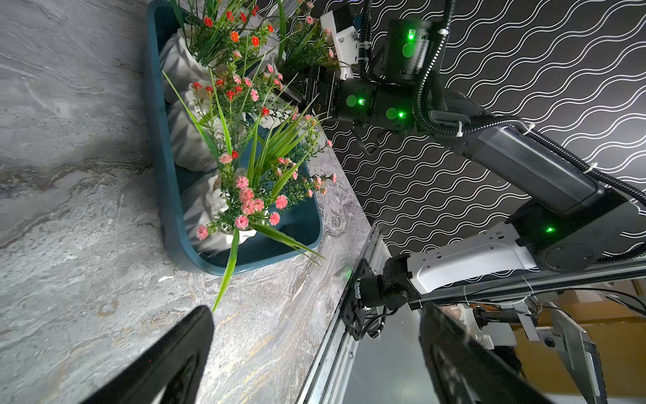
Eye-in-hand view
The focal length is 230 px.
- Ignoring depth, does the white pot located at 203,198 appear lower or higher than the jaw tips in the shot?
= higher
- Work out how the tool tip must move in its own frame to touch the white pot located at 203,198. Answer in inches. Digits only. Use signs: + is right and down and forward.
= [-4.9, 1.1, 6.0]
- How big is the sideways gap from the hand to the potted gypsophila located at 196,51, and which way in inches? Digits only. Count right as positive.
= -6.3
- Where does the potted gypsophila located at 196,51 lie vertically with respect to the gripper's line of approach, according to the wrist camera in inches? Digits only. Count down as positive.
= -4.2
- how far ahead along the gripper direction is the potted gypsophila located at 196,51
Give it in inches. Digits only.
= 11.1
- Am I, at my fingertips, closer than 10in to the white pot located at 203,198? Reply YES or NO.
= YES
